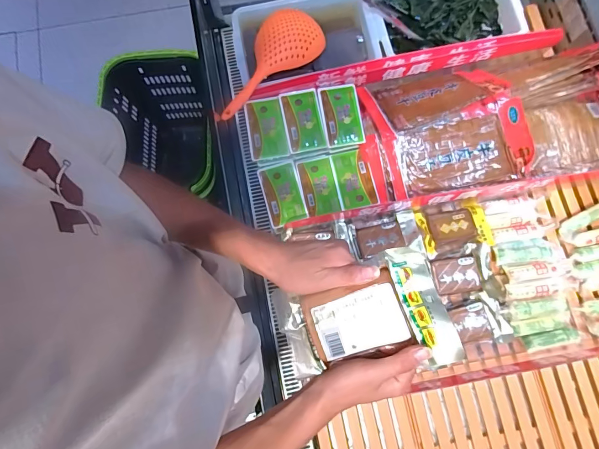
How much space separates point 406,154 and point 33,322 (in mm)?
754

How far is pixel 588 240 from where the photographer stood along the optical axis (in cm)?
82.7

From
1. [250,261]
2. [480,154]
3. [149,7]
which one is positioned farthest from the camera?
[149,7]

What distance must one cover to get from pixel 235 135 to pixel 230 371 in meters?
0.61

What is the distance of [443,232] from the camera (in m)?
0.82

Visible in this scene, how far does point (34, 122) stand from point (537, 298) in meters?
0.91

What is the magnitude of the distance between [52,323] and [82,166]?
0.492 ft

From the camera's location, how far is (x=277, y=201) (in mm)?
821

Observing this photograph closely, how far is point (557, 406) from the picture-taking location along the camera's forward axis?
795 mm

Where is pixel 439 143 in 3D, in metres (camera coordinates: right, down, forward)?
(0.309, -0.179, 0.783)

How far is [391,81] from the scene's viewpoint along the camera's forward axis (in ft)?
2.88

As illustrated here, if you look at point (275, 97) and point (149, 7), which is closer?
point (275, 97)

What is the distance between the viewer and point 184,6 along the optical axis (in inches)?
67.28

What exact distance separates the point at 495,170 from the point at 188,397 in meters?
0.75

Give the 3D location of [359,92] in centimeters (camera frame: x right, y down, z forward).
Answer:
(14.5, -31.6, 84.9)

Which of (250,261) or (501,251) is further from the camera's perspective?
(501,251)

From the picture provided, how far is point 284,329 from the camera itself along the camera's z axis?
407 mm

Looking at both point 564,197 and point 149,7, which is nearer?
point 564,197

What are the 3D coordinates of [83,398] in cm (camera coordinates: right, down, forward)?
(-11.5, 9.3, 18.9)

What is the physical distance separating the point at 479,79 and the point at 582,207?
1.329ft

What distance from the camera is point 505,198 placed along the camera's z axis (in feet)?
2.78

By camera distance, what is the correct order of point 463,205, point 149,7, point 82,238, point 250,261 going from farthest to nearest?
point 149,7, point 463,205, point 250,261, point 82,238

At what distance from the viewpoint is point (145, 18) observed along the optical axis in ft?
5.68
